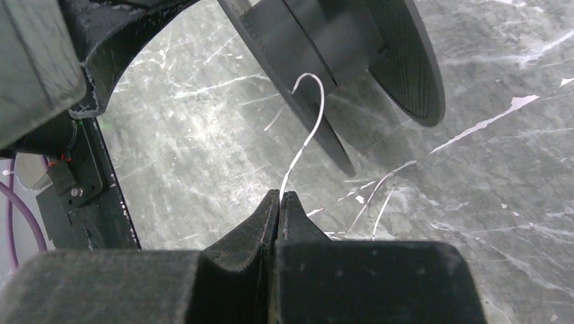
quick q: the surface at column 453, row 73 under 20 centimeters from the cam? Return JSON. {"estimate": false}
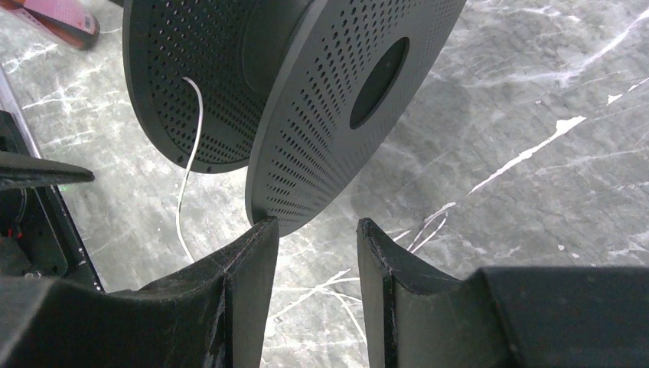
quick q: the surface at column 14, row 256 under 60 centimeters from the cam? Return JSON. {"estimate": true}
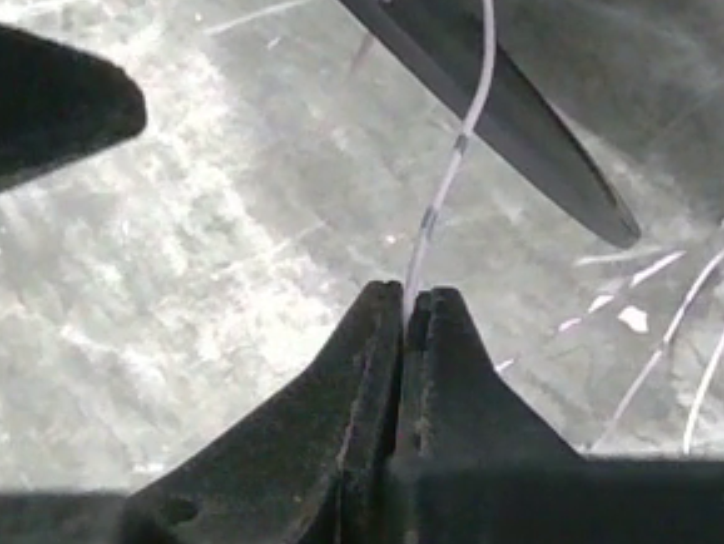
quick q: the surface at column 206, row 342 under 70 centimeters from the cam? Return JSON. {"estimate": true}
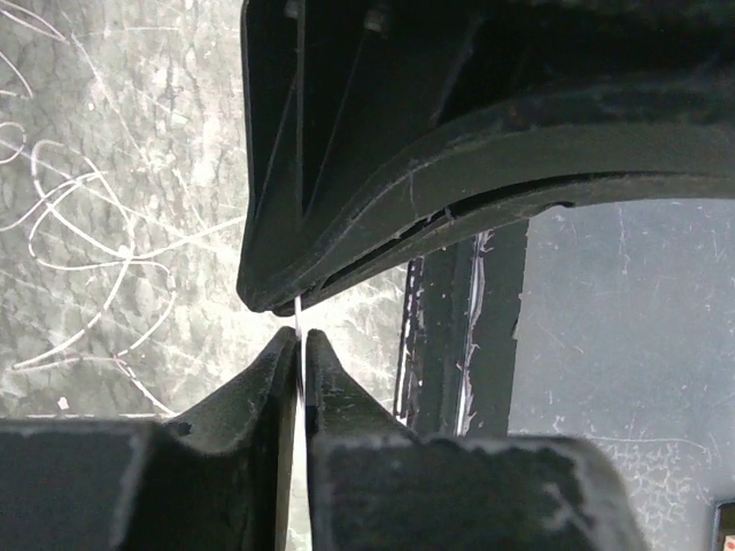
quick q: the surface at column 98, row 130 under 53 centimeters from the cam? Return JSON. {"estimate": true}
